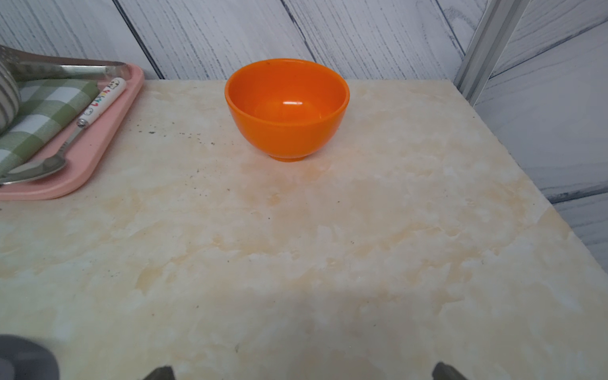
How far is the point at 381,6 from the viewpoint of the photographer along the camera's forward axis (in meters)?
0.342

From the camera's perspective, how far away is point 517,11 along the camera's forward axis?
1.086 feet

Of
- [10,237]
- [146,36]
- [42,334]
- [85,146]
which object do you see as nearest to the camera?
[42,334]

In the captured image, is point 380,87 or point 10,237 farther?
point 380,87

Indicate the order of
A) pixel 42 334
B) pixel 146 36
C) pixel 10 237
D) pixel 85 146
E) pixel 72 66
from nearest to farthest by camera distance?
pixel 42 334 < pixel 10 237 < pixel 85 146 < pixel 72 66 < pixel 146 36

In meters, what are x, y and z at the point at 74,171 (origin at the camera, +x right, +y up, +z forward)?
(-0.197, 0.013, 0.234)

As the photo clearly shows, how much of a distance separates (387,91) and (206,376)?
0.367m

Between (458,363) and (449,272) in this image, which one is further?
(449,272)

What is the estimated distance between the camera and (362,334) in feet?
0.548

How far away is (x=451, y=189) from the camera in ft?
0.852

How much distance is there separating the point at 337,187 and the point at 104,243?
19.3cm

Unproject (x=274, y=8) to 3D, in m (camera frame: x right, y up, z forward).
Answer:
(-0.035, 0.199, 0.343)

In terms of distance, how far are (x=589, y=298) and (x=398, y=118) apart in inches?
9.17

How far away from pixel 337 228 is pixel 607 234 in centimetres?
26.2

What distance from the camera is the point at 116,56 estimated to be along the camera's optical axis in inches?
14.29

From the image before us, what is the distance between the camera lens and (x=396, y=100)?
36.5 cm

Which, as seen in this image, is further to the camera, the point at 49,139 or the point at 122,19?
the point at 122,19

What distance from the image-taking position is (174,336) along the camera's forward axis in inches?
6.29

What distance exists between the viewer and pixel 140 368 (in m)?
0.147

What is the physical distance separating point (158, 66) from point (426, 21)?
13.64 inches

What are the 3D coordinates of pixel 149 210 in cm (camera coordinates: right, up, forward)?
(-12.8, -1.7, 22.2)

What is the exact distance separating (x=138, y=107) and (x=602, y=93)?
48.0 cm

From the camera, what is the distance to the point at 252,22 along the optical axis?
0.351m
